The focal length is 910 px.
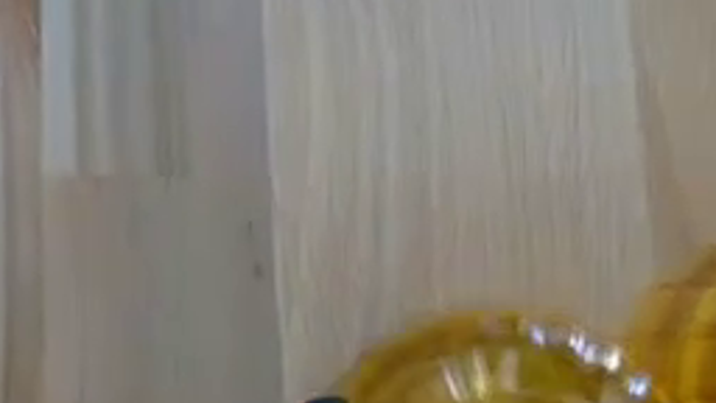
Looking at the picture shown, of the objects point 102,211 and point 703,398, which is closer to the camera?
point 703,398

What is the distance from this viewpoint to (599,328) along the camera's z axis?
7.92 inches

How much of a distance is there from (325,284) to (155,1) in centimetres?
10.9

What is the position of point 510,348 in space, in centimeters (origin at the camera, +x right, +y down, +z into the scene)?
(2.0, 1.9, 11.5)

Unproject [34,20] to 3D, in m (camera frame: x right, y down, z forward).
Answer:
(-0.088, -0.049, 0.270)

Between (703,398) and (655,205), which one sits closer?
(703,398)

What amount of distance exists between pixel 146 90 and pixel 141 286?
5.5 centimetres

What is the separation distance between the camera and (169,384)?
0.814 ft

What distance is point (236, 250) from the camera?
254 mm

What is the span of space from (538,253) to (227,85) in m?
0.106

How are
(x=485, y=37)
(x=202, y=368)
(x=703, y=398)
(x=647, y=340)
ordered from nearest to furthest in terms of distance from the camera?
(x=703, y=398) < (x=647, y=340) < (x=485, y=37) < (x=202, y=368)

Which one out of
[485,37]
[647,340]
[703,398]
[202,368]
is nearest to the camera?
[703,398]

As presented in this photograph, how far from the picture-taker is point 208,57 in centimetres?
26.5

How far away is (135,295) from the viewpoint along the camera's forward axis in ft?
0.831

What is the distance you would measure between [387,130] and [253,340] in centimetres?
7.4

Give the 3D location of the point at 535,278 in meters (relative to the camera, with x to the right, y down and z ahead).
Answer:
(0.041, 0.018, 0.204)

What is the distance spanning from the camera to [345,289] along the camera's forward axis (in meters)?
0.206

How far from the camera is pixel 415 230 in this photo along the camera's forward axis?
0.207 meters

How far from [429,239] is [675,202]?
58 millimetres

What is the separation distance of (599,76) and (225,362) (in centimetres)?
12.3

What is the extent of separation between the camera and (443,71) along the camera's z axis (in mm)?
214

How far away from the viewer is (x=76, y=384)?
250mm

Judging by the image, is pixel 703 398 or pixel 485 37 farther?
pixel 485 37
